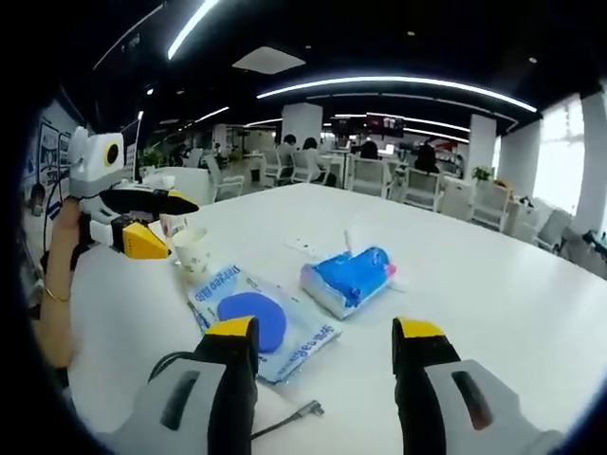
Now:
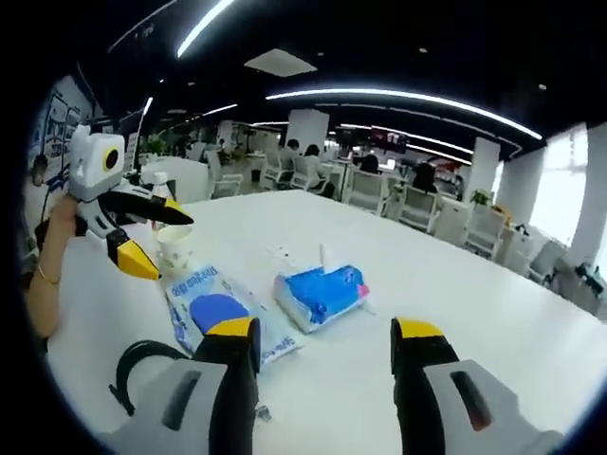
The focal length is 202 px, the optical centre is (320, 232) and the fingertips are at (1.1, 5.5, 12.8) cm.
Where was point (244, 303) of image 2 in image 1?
[273, 298]
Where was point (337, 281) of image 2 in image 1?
[364, 263]
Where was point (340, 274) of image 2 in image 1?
[367, 256]
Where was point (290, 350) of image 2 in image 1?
[331, 338]
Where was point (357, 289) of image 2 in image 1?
[384, 269]
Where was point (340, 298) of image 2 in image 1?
[369, 280]
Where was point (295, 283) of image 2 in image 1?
[324, 271]
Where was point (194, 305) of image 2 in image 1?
[221, 307]
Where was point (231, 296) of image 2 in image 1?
[259, 292]
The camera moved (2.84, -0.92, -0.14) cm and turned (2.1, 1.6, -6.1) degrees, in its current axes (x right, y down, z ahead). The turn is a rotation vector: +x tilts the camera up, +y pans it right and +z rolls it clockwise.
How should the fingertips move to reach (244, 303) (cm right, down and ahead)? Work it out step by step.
In image 1: (273, 298)
Lens distortion: too large to triangulate
Estimated depth ≈ 27.8 cm
Right of the camera ≈ -11.7 cm
Down from the camera ≈ 10.8 cm
Offset = (right, down, depth) - fingertips = (-11.7, 10.8, 27.8) - (1.1, 5.5, 12.8) = (-12.8, 5.3, 15.0) cm
Between the fingers? no
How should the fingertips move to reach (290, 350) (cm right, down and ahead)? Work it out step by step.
In image 1: (331, 338)
Lens distortion: too large to triangulate
Estimated depth ≈ 22.1 cm
Right of the camera ≈ -3.8 cm
Down from the camera ≈ 14.8 cm
Offset = (right, down, depth) - fingertips = (-3.8, 14.8, 22.1) - (1.1, 5.5, 12.8) = (-4.9, 9.3, 9.3) cm
Between the fingers? no
